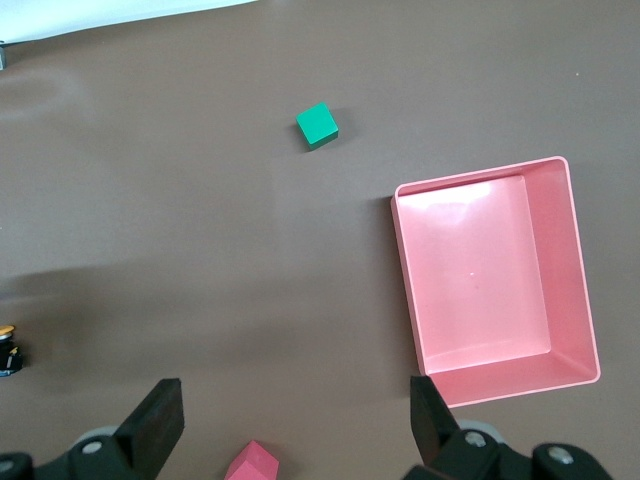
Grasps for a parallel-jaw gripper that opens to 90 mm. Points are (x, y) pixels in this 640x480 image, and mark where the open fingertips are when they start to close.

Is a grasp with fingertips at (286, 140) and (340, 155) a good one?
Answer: No

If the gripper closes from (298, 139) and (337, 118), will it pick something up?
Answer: Yes

